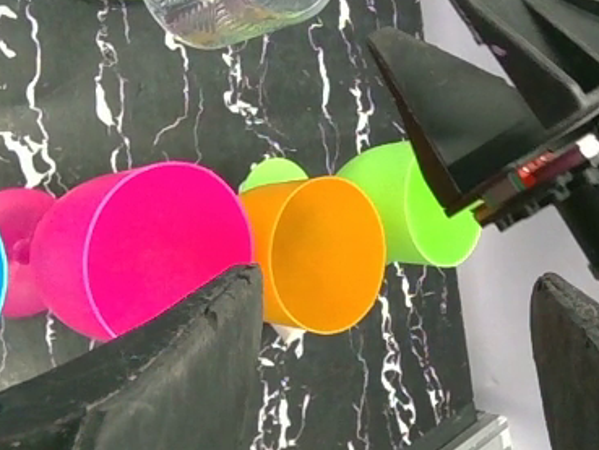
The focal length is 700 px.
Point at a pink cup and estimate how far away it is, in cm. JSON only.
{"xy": [142, 233], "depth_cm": 34.9}
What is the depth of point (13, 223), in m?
0.401
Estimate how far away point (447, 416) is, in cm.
71.6
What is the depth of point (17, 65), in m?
0.408
